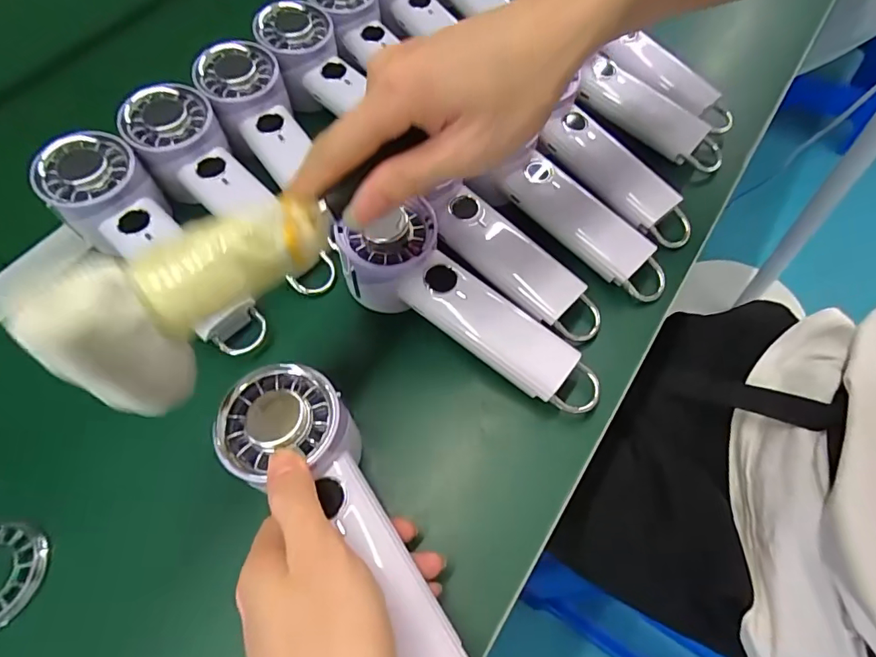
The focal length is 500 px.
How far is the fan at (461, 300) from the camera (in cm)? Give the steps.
Opposite edges: (381, 220), (580, 416)
True size: about 18.0 cm
Size in pixels = sqrt((580 - 381)^2 + (416 - 220)^2) = 279 px
Depth = focal length * true size / size in pixels = 500 * 18.0 / 279 = 32.3 cm
